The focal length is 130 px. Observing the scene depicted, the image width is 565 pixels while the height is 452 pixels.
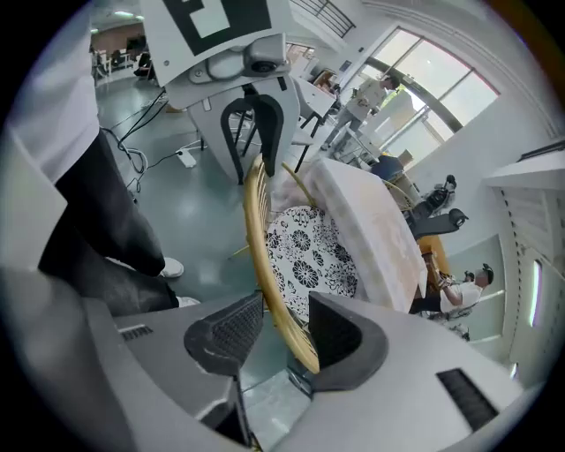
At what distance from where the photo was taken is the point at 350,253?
390 mm

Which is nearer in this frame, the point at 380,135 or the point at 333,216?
the point at 333,216

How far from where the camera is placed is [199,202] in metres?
0.831

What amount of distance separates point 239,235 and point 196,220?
1.017ft

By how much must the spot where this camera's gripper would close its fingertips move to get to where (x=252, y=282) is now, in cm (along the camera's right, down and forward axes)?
(-20.9, 31.8, 70.9)

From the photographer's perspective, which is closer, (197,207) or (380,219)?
(380,219)

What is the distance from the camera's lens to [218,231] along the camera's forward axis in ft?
2.730

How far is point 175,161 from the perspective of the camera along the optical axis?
83.0 centimetres

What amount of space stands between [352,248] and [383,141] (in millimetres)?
4122

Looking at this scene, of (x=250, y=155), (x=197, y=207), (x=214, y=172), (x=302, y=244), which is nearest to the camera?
(x=302, y=244)

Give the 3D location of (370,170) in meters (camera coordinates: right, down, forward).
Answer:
(1.188, -0.774, 1.593)

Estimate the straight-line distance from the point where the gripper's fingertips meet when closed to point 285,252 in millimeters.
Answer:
330

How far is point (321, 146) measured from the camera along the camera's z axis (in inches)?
87.16

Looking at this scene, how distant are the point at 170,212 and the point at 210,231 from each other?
0.305 meters

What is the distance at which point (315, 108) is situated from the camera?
2.157 m

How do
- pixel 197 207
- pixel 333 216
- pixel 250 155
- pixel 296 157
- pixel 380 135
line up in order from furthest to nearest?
pixel 380 135 > pixel 296 157 > pixel 250 155 > pixel 197 207 > pixel 333 216

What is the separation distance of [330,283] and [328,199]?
299mm

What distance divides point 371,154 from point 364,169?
545 mm

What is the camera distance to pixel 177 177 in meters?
0.804

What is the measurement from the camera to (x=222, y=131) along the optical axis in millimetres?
105

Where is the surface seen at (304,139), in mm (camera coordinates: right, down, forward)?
(150, -682, 937)

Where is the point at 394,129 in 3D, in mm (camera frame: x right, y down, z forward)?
(2737, -2438, 2323)

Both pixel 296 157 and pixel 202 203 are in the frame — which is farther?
pixel 296 157

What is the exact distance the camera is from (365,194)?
483mm

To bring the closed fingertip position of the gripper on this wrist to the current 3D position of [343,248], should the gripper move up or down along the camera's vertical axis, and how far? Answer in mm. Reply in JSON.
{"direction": "down", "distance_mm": 42}

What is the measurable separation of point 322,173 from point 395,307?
1.603 ft

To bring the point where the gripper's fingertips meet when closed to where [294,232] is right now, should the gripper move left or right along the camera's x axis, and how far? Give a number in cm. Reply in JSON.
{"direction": "right", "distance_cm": 4.1}
